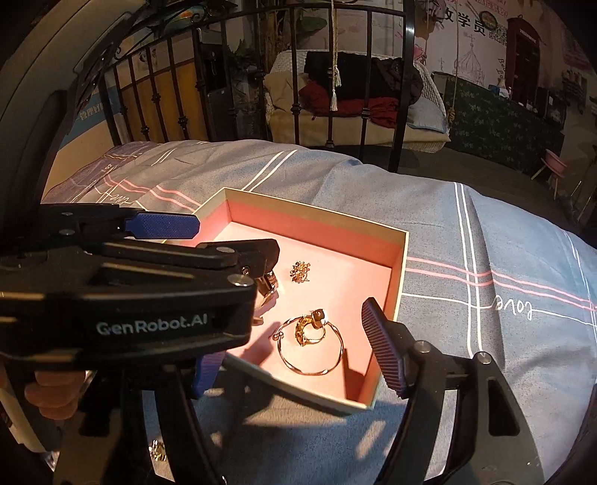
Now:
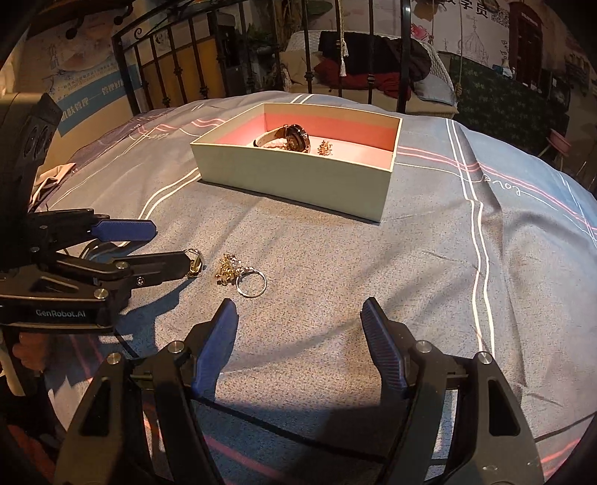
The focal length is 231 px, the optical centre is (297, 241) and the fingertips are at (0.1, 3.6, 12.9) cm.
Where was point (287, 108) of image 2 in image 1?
[255, 199]
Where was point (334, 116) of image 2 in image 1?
[316, 220]
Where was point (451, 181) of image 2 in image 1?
[457, 317]
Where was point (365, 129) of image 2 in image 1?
[360, 239]
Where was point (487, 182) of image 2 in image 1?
[498, 312]
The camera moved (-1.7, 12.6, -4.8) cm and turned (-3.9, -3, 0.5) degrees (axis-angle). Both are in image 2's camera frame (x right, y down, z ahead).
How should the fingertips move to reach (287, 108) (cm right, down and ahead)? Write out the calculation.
Match in image 1: (255, 199)
Lens distortion: too large to triangulate
Estimated depth ≈ 28.2 cm
Right of the camera ≈ -1.4 cm
Down from the camera ≈ -18.5 cm
Offset = (right, down, depth) - fingertips = (-1.4, -18.5, 28.2) - (0.1, 3.6, 12.9) = (-1.5, -22.1, 15.3) cm
Would the fingertips close on that exact spot? no
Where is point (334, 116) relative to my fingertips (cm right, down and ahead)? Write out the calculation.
Match in image 1: (316, 220)
Lens distortion: too large to triangulate
Estimated depth ≈ 26.5 cm
Right of the camera ≈ 4.8 cm
Down from the camera ≈ -16.2 cm
Offset = (right, down, depth) - fingertips = (4.8, -16.2, 26.5) - (0.1, 3.6, 12.9) = (4.7, -19.8, 13.6) cm
Would the fingertips close on that exact spot? no
